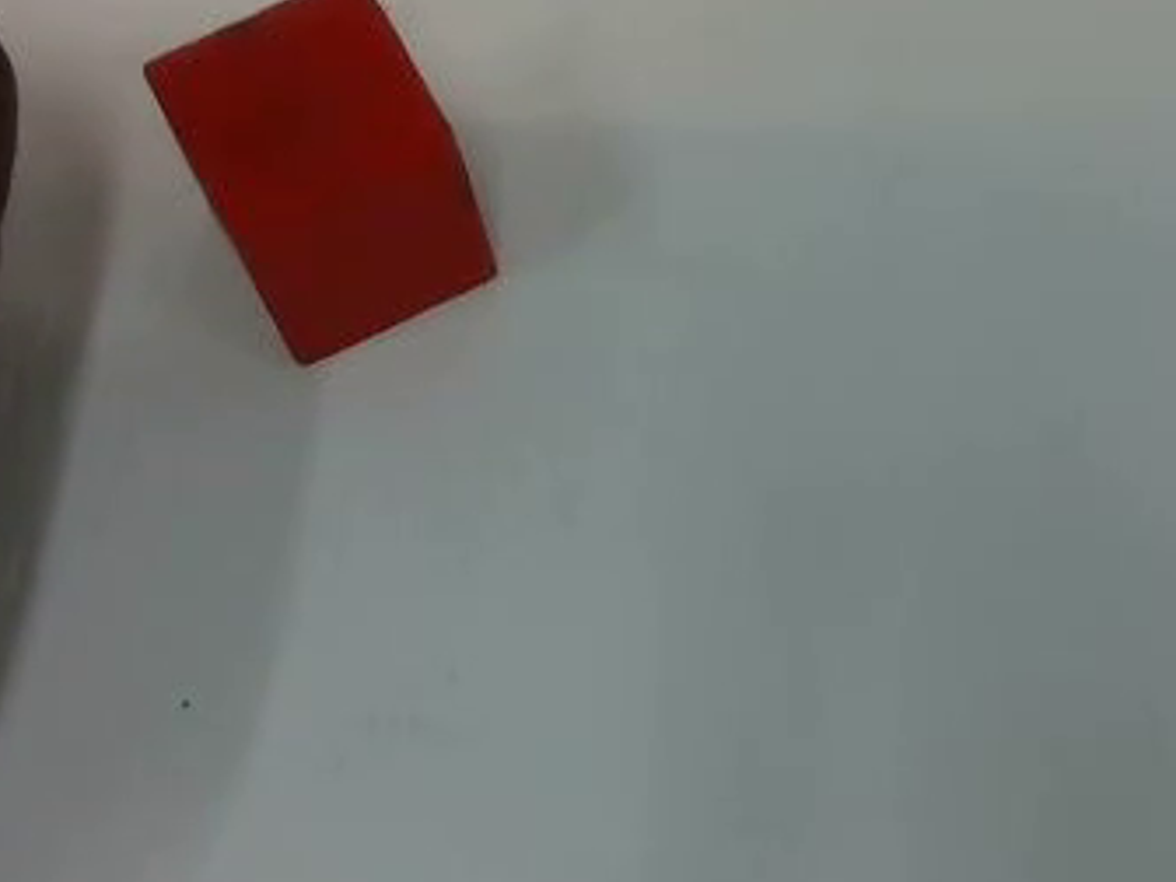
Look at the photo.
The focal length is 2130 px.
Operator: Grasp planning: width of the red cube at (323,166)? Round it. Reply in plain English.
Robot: It measures about 5 cm.
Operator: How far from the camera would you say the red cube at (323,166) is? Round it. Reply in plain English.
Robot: That's 42 cm.
